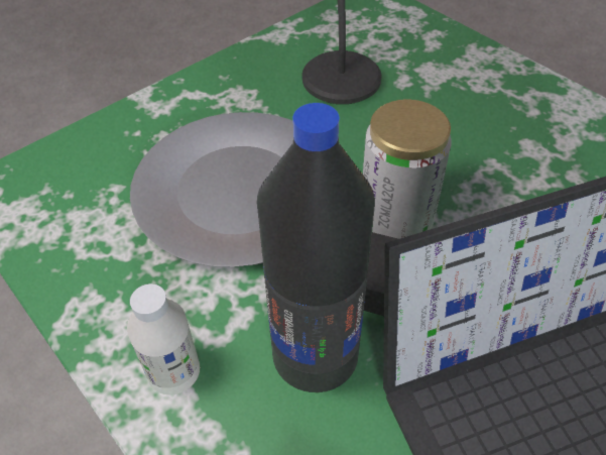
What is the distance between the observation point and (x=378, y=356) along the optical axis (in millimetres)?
639

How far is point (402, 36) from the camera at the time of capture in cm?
100.2

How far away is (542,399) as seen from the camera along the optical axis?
596mm

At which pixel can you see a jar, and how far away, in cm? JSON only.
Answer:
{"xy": [406, 165], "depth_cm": 63.2}

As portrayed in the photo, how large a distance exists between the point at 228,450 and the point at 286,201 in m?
0.274

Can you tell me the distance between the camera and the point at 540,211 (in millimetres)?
513

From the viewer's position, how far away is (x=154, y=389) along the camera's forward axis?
0.619 metres

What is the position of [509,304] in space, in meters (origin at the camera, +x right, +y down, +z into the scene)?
(0.190, 0.070, 0.579)

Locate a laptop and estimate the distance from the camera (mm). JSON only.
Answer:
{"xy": [551, 351], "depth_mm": 626}

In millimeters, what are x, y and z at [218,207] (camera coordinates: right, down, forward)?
(-104, -25, 766)

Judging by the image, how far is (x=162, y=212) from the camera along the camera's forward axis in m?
0.754

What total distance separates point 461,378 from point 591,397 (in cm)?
12.0

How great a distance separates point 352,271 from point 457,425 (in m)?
0.207

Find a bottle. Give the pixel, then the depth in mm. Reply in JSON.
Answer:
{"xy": [162, 341], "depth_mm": 546}

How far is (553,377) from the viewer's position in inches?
23.95

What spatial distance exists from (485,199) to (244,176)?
11.96 inches

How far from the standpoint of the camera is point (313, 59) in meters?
0.937
